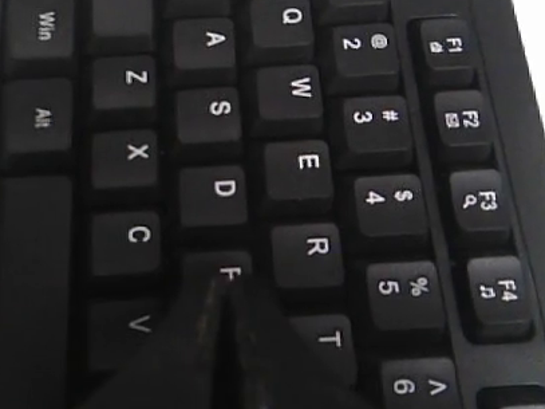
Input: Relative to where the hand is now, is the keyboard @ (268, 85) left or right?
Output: That's right.
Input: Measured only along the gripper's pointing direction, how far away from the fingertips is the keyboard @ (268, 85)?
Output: About 1.9 inches along the axis.
